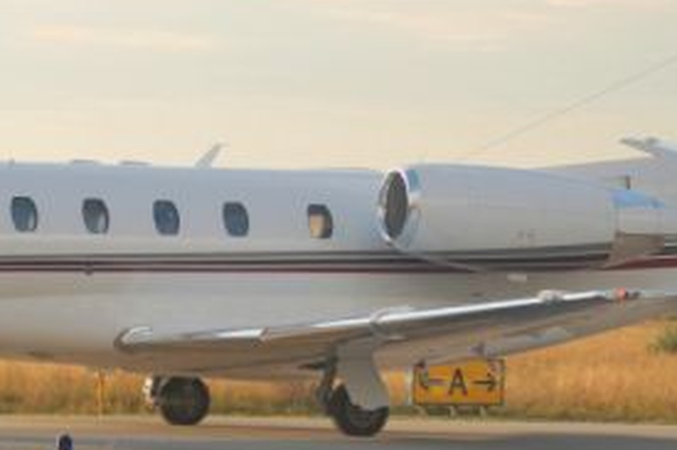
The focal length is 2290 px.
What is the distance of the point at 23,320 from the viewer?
26540 mm

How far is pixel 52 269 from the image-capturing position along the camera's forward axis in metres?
26.8

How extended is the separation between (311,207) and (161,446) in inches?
213

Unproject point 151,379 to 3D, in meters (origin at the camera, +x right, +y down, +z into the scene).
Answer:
(-2.48, 2.06, 30.25)

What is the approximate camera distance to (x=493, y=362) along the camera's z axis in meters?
30.4

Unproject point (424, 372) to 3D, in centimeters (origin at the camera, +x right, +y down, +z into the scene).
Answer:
(113, 194, 3022)

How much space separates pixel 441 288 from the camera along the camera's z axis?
29.4 m

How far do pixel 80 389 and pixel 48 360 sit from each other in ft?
19.2

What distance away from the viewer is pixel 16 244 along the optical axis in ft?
87.2

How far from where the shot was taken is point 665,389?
35460mm

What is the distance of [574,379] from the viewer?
36.6 metres

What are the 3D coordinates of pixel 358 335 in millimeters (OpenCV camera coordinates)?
(226, 1280, 26477)

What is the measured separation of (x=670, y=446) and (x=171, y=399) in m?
6.50

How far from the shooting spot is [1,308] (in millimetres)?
26445

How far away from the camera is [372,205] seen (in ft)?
96.3

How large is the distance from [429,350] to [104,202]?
4350 mm

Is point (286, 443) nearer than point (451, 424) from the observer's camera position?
Yes

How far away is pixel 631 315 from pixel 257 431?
526cm

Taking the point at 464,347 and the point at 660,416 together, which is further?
the point at 660,416

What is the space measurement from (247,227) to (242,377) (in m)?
1.88

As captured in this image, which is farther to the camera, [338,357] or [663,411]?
[663,411]
